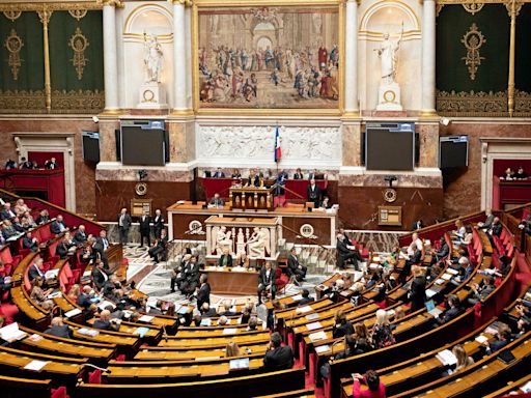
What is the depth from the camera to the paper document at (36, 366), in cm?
1072.3
